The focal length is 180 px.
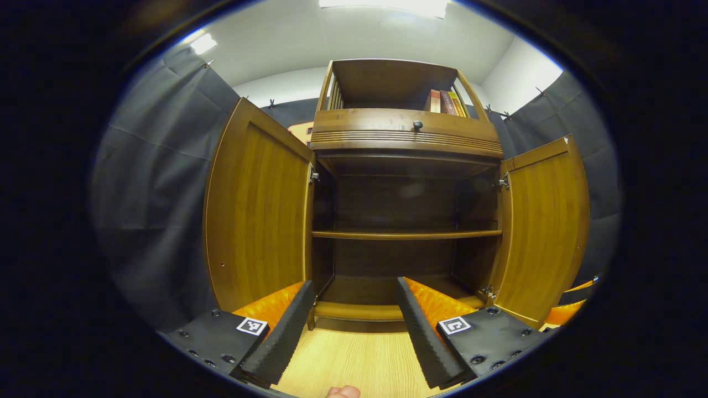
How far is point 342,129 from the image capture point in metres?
0.42

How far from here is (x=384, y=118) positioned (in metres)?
0.41

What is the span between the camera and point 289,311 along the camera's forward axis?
9.5 cm

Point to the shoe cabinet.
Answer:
[406,143]

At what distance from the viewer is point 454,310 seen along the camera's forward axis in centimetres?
8.3

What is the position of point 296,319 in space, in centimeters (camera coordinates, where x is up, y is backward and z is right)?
(-9.8, -9.6, -4.1)

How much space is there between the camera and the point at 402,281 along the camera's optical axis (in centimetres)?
14.4

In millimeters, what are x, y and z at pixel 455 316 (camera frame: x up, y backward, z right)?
(-85, -76, 66)

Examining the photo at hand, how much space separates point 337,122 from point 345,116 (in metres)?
0.03

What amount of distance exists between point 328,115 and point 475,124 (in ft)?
1.44

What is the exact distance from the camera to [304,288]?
0.443ft

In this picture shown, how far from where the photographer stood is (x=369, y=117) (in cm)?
41.7

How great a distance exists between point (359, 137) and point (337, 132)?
5.9 cm

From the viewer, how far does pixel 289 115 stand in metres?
1.08
